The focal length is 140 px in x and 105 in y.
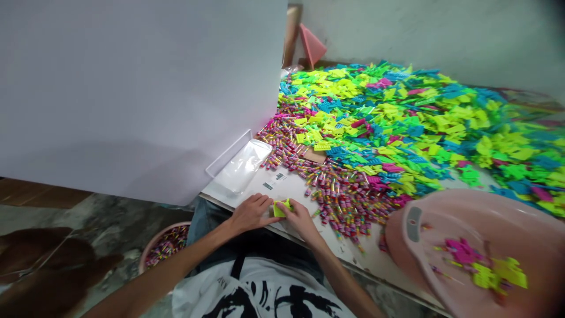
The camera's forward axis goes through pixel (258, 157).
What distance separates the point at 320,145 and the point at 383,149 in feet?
0.817

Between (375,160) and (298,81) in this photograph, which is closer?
(375,160)

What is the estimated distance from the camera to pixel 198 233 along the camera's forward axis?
43.8 centimetres

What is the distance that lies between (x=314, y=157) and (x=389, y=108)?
17.83 inches

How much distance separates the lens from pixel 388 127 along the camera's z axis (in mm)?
565

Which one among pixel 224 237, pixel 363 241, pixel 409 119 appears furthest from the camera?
pixel 409 119

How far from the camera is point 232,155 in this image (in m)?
0.465

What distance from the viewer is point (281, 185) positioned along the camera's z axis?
1.483ft

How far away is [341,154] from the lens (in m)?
0.490

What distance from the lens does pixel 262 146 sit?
50.6cm

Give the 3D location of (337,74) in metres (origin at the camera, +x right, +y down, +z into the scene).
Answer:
(0.389, -0.545, 0.686)

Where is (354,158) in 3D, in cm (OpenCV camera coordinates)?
(34.0, 0.3, 49.2)

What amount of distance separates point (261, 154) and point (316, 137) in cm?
23.6

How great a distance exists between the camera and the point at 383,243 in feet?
1.166

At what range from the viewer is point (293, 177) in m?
0.471

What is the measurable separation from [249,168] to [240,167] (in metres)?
0.029

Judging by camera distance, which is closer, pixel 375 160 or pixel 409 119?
pixel 375 160

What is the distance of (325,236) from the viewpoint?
14.50 inches

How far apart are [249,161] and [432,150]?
70.8 centimetres

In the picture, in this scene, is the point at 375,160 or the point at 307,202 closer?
the point at 307,202

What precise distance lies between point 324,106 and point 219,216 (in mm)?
739

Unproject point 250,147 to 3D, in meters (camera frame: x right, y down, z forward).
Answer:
(-0.030, -0.050, 0.498)

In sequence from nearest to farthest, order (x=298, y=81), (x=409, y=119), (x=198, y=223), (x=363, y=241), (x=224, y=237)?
(x=224, y=237) → (x=363, y=241) → (x=198, y=223) → (x=409, y=119) → (x=298, y=81)
